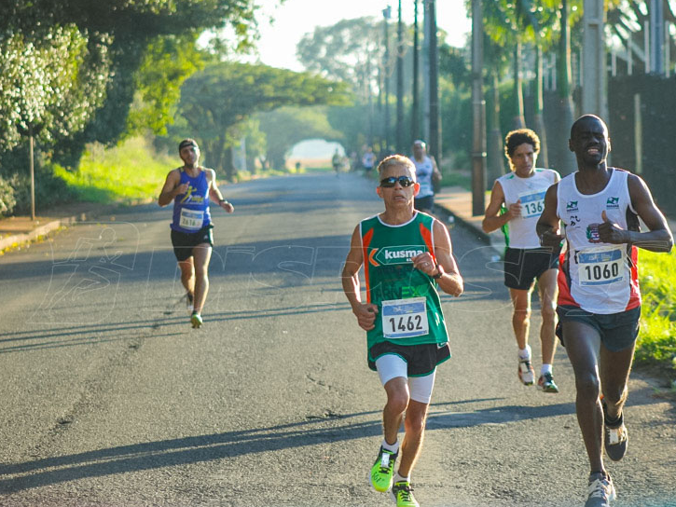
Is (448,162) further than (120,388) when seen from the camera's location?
Yes

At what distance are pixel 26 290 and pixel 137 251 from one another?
4.84m

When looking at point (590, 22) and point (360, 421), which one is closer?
point (360, 421)

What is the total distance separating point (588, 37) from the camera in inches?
498

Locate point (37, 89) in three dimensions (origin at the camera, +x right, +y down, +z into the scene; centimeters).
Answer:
(-615, -337, 2358)

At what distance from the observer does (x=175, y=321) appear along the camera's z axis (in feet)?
37.9

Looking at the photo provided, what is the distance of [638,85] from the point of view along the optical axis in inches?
880

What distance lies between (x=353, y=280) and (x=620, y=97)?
19155mm

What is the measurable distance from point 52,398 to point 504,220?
3370 mm

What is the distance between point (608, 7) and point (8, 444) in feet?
59.9

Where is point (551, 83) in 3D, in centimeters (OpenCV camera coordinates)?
(685, -546, 3631)

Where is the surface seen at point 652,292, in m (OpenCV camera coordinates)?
(3.37, 0.42, 12.11)

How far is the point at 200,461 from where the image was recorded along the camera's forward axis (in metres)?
6.33

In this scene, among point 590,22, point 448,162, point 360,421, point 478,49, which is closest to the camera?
point 360,421

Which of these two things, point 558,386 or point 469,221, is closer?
point 558,386

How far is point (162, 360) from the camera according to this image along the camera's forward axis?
9.45 metres

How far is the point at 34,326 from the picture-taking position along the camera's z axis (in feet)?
37.3

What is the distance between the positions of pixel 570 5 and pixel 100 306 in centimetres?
1468

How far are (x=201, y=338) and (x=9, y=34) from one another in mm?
13204

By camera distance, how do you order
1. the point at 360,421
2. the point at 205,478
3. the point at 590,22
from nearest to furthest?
the point at 205,478 → the point at 360,421 → the point at 590,22

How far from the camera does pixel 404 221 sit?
5428 millimetres

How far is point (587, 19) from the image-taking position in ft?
42.0

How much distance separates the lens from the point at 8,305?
12839 millimetres
